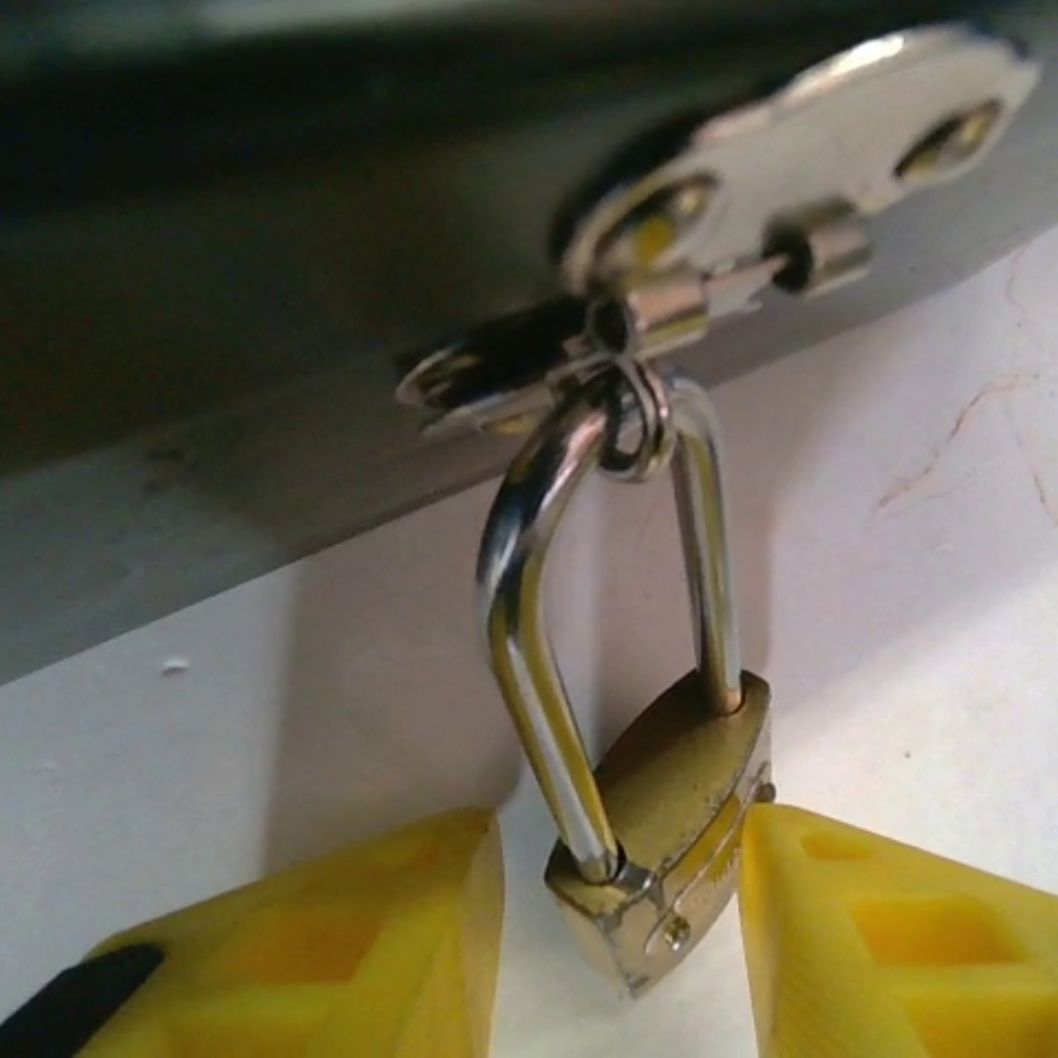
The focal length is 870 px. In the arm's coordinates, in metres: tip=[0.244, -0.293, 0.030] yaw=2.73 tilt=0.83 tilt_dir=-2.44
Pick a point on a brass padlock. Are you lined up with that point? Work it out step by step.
Brass padlock: at (671, 807)
Going straight down, the gripper lands at: (621, 845)
Error right in the picture ≈ -0.001 m
Error up in the picture ≈ 0.004 m
Picture right, in the arm's axes = (cos(yaw), sin(yaw)) = (cos(2.73), sin(2.73)) = (-0.916, 0.400)
Picture up, in the arm's axes = (-sin(yaw), cos(yaw)) = (-0.400, -0.916)
Move = error right × picture right + error up × picture up = -0.001 × (-0.916, 0.400) + 0.004 × (-0.400, -0.916) = (-0.001, -0.004) m
New position = tip + move = (0.244, -0.293) + (-0.001, -0.004) = (0.243, -0.297) m
Distance to move = √((-0.001)² + (-0.004)²) = 0.004 m
Lined up (within 0.02 m)? 0.004 < 0.02, so yes
